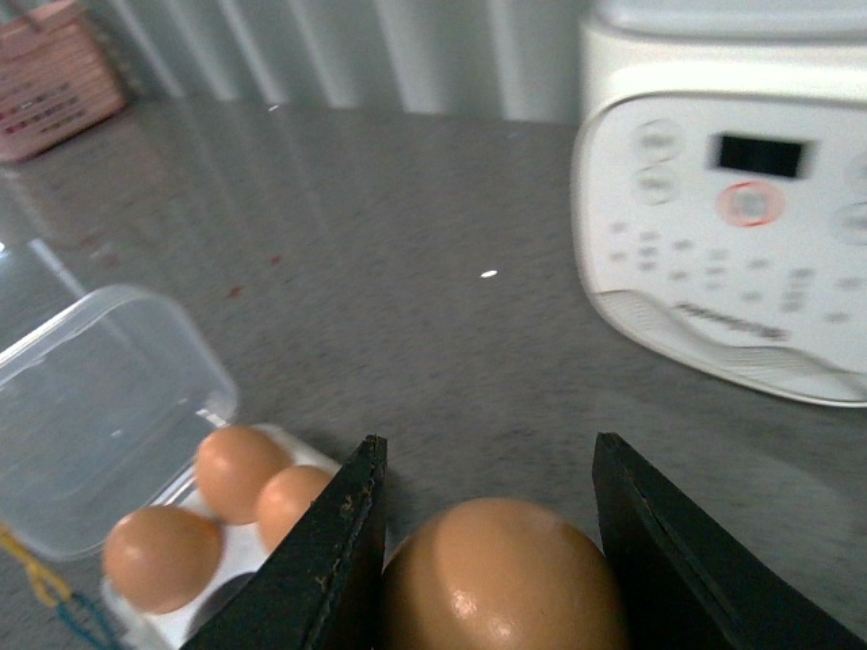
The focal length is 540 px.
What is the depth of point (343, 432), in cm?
31.8
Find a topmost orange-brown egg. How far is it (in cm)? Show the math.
Location: (236, 459)
Opposite edges: (210, 506), (260, 432)
Size in the image = √((260 − 210)² + (506 − 432)²) = 89 px
True size ≈ 3.9 cm
Distance = focal length × true size / size in the image = 540 × 3.9 / 89 = 23.7 cm
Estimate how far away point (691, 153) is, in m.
0.199
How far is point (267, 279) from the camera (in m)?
0.460
